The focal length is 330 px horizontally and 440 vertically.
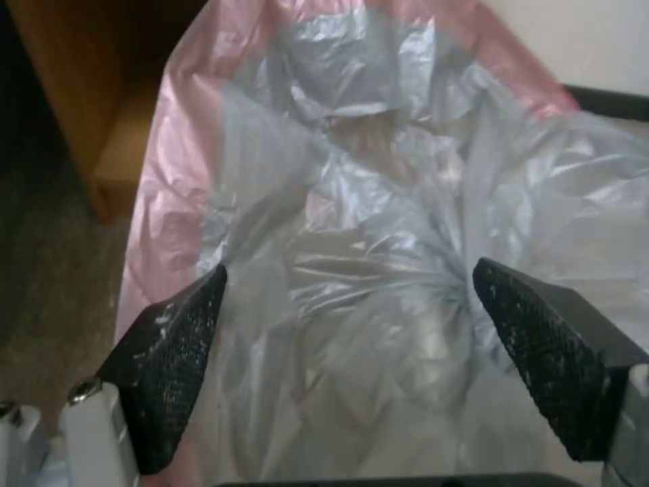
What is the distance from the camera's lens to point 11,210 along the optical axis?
1.460 ft

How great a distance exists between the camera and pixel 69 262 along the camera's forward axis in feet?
1.423

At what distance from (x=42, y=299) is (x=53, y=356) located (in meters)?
0.064

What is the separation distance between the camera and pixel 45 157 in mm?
485

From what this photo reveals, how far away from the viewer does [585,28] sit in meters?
0.425

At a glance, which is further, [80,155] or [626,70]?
[626,70]

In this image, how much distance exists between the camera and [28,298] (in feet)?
1.329

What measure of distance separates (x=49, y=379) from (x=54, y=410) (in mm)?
30

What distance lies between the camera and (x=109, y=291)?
0.428 meters

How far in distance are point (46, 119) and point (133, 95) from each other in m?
0.178

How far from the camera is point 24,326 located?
0.391 metres

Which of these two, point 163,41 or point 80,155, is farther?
point 163,41

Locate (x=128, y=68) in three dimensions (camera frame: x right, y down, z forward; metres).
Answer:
(-0.278, -0.192, 0.463)

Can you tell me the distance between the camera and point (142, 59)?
492 mm

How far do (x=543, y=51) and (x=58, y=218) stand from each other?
0.705m

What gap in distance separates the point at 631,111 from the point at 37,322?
905 millimetres

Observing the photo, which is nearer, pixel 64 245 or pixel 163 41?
pixel 64 245

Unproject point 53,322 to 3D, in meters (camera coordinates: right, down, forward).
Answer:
(-0.333, 0.068, 0.399)

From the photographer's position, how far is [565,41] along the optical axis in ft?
1.462

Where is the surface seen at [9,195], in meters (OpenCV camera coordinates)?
(-0.439, -0.056, 0.452)

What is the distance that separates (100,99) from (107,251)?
0.499ft
